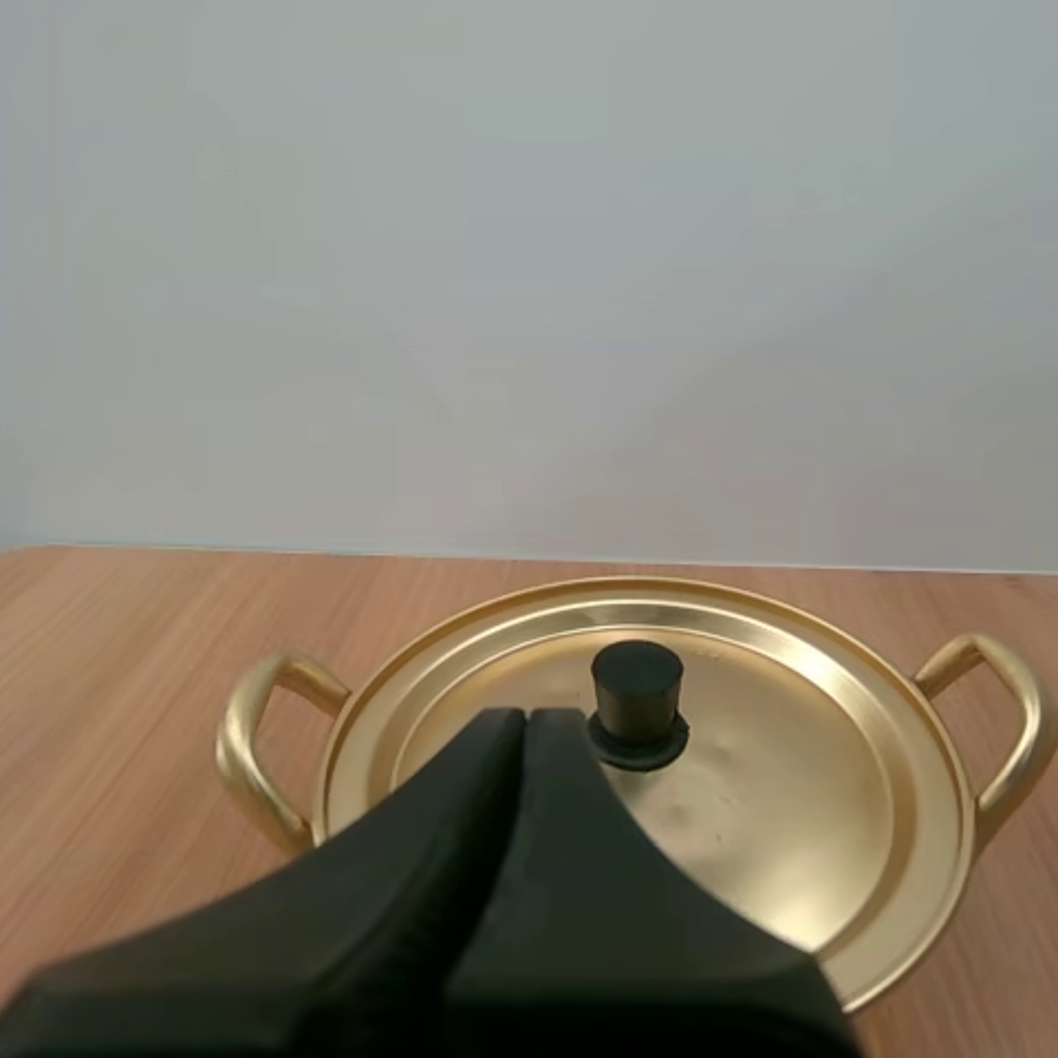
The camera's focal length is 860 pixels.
Q: I'm wondering whether the small black knob is less wide than 1 cm. Answer yes or no.
A: no
Q: How long is the small black knob physically?
A: roughly 3.3 cm
